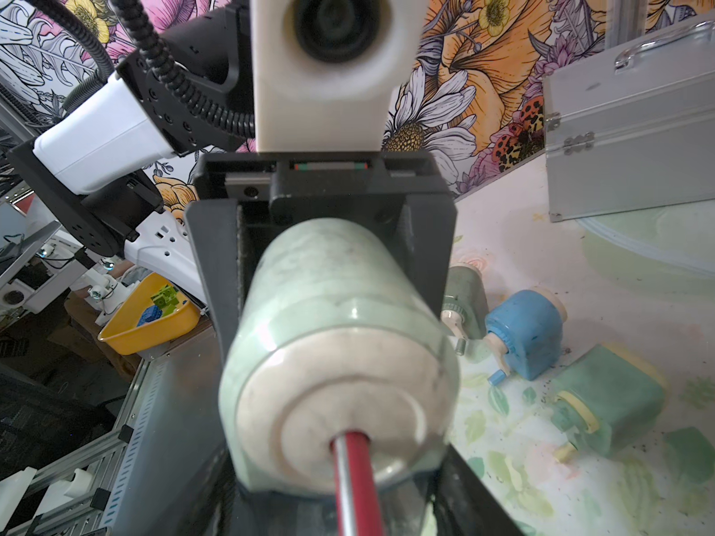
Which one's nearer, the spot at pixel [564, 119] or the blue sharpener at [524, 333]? The blue sharpener at [524, 333] is closer to the camera.
